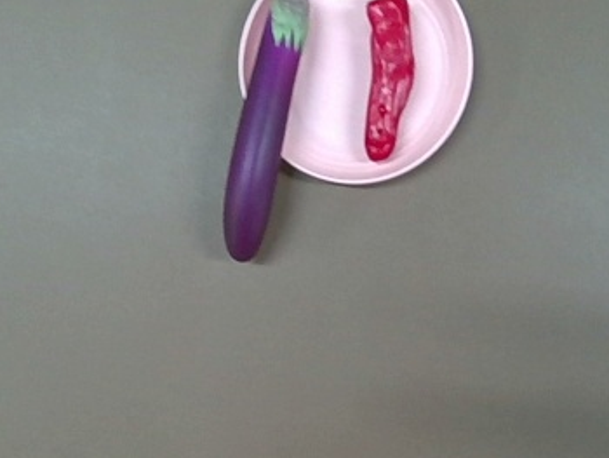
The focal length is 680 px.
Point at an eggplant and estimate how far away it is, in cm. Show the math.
Pixel: (261, 129)
Edge pixels: (243, 104), (288, 114)
Apparent span = sqrt((288 - 243)^2 + (114 - 104)^2) = 46 px
Real span: about 3.7 cm
Depth = focal length * real span / apparent span = 680 * 3.7 / 46 = 54.7 cm
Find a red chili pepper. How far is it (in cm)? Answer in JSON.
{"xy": [388, 13], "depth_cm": 55.1}
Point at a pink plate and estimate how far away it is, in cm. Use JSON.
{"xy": [324, 147], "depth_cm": 60.0}
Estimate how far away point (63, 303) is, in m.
0.633
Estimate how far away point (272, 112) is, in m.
0.545
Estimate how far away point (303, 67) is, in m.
0.593
